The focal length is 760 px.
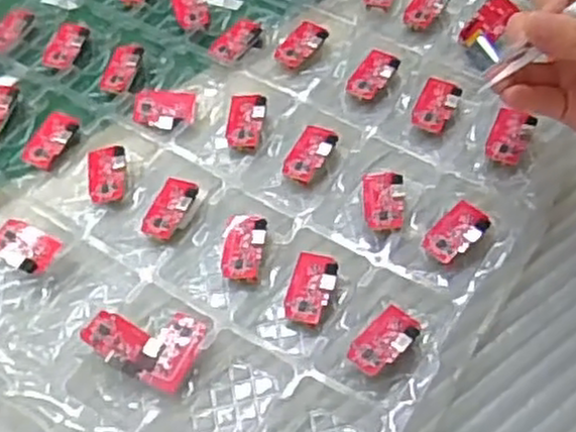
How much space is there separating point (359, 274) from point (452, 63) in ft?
0.497

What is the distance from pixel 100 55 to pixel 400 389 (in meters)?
0.283

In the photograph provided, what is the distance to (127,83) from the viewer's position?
18.04 inches

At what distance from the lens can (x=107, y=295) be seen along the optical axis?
0.377 meters

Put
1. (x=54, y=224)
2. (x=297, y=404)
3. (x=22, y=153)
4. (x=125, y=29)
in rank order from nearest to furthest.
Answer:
(x=297, y=404)
(x=54, y=224)
(x=22, y=153)
(x=125, y=29)

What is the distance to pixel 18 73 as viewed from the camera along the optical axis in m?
0.473

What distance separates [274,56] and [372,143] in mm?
89

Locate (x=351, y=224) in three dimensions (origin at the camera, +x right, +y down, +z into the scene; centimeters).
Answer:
(3.4, 0.5, 40.0)

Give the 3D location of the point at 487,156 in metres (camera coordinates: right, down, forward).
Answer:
(0.109, -0.032, 0.409)

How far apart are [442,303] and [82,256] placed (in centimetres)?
18.3

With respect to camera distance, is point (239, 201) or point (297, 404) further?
point (239, 201)

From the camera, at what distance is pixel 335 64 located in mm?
448

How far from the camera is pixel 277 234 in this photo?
39.7 cm

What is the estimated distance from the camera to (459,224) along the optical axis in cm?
38.0

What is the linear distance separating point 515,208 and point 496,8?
13.8 centimetres

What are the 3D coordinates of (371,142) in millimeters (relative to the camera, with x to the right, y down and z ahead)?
(46, -40, 415)

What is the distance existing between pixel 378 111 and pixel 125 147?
146mm

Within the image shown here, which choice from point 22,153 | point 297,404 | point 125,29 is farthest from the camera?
point 125,29

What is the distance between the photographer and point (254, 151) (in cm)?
42.2

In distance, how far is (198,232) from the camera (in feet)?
1.303

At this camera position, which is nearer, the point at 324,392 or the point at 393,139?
the point at 324,392

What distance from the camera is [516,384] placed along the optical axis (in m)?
0.344

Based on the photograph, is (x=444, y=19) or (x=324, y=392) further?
(x=444, y=19)
